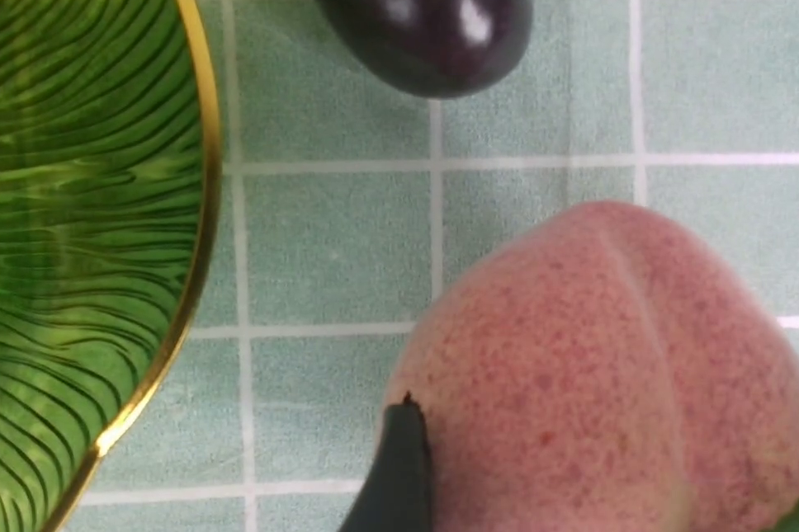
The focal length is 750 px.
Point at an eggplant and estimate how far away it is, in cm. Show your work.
Pixel: (432, 25)
Opposite edges: (337, 33), (529, 33)
Apparent size = 529 - 337 = 192 px
Actual size ≈ 4.0 cm
Depth = focal length × actual size / apparent size = 750 × 4.0 / 192 = 15.6 cm
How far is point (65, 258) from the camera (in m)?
0.18
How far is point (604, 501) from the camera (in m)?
0.09
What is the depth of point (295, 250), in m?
0.18
